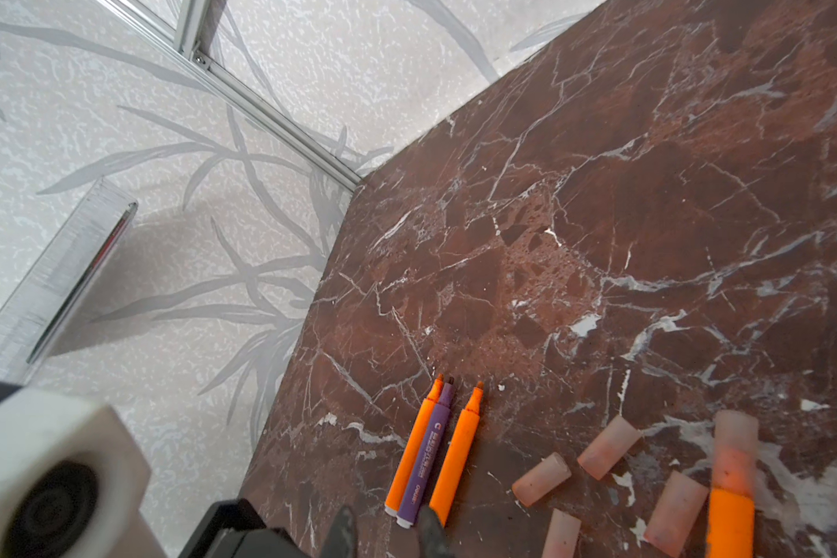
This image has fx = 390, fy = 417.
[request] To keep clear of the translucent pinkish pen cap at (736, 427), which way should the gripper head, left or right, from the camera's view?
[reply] left
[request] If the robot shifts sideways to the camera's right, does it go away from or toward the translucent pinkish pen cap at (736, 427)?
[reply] toward
